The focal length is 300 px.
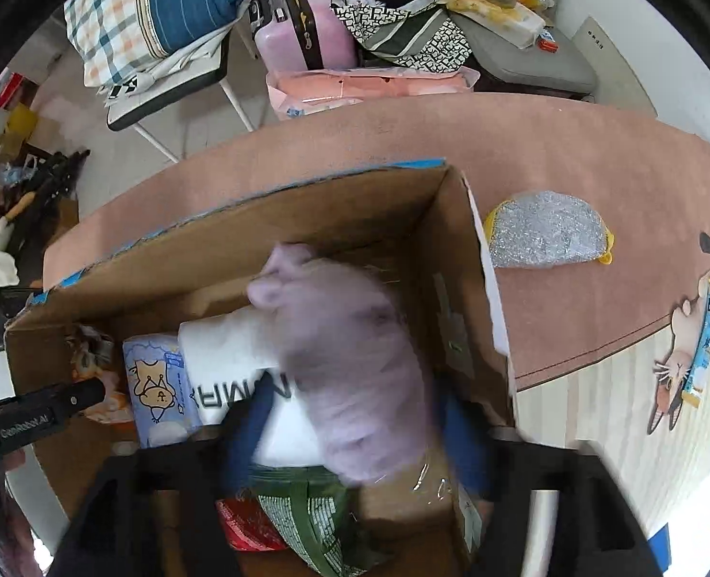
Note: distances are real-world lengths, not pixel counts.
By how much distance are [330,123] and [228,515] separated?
293mm

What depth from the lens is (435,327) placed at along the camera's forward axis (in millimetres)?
163

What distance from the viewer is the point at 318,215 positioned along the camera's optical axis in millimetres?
113

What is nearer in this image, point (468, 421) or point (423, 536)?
point (468, 421)

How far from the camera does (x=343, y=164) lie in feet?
0.63

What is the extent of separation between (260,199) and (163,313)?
0.17 metres

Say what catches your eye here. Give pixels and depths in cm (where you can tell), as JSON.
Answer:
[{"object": "blue sachet", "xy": [703, 347]}, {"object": "chair", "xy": [167, 83], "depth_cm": 51.0}, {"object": "silver sponge", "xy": [548, 234], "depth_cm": 15.3}, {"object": "lilac fuzzy cloth", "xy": [350, 356], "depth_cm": 12.1}, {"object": "white pillow", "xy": [226, 352], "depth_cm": 13.8}, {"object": "pink suitcase", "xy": [303, 35]}]

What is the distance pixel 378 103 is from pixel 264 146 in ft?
0.30

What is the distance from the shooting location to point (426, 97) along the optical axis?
0.19 m

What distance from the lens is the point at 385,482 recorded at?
0.18m

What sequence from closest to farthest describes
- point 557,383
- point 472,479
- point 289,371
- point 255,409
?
point 472,479
point 255,409
point 289,371
point 557,383

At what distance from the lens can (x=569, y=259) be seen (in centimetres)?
16.0

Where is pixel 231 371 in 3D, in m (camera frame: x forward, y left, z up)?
(0.135, 0.062, -0.041)

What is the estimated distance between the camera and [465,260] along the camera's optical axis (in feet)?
0.31

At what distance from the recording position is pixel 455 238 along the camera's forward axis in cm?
10.1

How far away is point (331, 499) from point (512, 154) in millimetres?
263

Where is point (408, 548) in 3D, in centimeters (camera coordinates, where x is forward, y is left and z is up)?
(16.1, -4.2, -20.2)

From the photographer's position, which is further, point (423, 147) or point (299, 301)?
point (423, 147)
